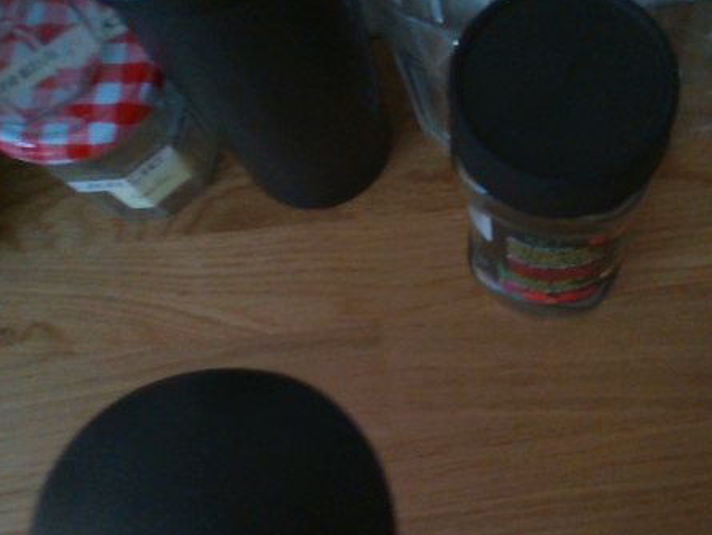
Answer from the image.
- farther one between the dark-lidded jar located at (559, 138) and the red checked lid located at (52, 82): the red checked lid
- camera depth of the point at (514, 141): 27.3 cm
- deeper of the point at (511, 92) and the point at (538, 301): the point at (538, 301)
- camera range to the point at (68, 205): 46.8 cm
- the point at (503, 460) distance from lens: 40.9 cm
